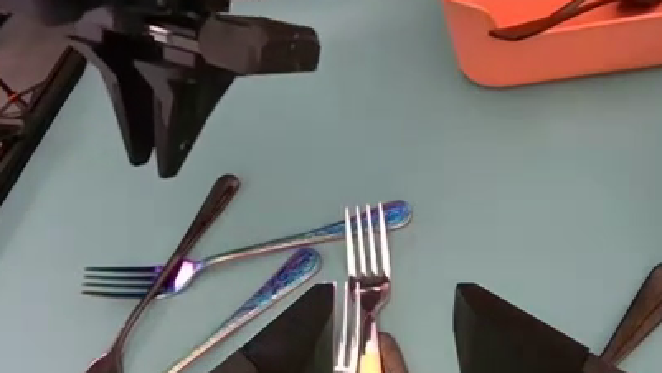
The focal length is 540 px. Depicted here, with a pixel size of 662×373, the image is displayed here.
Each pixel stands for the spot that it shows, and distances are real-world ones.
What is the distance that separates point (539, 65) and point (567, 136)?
0.167ft

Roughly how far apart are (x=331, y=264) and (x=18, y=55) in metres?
2.614

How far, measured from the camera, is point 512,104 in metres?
0.362

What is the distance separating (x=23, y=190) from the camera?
1.418 ft

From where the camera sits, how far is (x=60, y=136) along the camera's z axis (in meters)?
0.466

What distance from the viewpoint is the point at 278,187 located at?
36.7 centimetres

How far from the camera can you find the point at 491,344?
0.272ft

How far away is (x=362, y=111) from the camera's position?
1.297 ft

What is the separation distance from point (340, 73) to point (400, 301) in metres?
0.209

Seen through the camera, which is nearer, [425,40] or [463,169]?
[463,169]

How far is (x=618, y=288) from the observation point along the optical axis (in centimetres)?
26.4

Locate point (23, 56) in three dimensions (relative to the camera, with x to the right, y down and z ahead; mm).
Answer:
(-1360, -572, 2409)

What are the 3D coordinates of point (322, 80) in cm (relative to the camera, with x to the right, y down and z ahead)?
(-0.6, -8.4, 42.9)

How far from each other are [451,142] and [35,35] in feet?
8.807

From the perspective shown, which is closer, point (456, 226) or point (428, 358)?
point (428, 358)

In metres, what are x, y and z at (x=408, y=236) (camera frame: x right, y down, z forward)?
(0.046, 0.030, 0.315)

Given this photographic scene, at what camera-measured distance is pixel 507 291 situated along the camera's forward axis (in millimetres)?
278

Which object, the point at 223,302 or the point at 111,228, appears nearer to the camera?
the point at 223,302

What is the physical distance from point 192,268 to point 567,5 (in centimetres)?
32.1

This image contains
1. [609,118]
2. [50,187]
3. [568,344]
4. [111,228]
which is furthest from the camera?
[50,187]

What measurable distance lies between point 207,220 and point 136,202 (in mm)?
67

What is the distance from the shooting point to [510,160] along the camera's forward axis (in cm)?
33.3

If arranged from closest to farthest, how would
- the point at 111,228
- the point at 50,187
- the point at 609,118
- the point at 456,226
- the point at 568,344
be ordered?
the point at 568,344, the point at 456,226, the point at 609,118, the point at 111,228, the point at 50,187
